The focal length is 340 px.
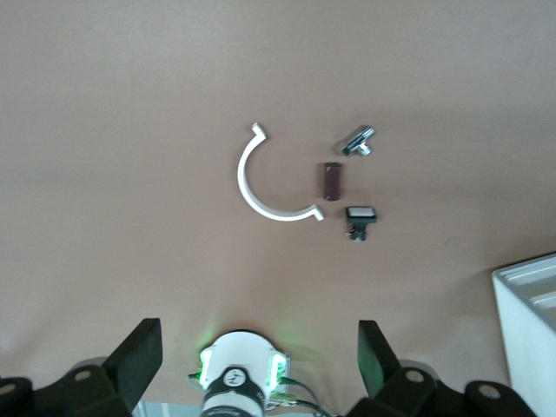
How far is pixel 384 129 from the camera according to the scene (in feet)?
1.801

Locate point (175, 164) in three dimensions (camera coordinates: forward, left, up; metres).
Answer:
(0.590, 0.185, 0.084)

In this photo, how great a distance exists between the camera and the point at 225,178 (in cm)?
59.6

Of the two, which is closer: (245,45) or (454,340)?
(245,45)

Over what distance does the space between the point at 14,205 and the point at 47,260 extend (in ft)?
0.408

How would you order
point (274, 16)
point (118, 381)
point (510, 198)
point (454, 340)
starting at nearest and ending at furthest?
point (118, 381) < point (274, 16) < point (510, 198) < point (454, 340)

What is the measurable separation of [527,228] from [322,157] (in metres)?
0.399

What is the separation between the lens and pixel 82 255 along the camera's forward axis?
676 mm

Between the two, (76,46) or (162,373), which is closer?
(76,46)

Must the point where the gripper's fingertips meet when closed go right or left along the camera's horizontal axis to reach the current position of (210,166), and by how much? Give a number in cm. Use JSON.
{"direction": "left", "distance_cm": 11.2}

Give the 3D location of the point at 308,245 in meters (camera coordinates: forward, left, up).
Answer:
(0.641, -0.053, -0.063)

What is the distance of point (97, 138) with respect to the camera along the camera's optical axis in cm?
57.8

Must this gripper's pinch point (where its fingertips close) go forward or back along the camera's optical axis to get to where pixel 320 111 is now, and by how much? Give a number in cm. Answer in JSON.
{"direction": "forward", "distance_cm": 37.9}

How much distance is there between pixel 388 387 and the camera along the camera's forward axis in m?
0.102

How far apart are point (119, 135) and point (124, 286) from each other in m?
0.318

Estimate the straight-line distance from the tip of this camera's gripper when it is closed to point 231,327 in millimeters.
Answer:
606

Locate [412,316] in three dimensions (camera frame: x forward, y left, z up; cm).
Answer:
(69.8, -27.4, -21.8)

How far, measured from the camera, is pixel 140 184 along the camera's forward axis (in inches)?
23.94

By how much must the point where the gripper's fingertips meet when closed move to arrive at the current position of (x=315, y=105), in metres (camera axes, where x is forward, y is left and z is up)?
(0.376, -0.067, 0.233)

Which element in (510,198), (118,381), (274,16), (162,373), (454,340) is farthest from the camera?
(162,373)

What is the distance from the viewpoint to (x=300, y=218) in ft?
1.970

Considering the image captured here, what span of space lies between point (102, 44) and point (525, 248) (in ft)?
2.664

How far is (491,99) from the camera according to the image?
0.523 metres

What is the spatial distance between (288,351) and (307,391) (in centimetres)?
13.5

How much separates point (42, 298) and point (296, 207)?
0.592m

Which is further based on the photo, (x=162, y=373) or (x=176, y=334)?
(x=162, y=373)

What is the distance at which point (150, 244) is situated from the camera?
0.658m
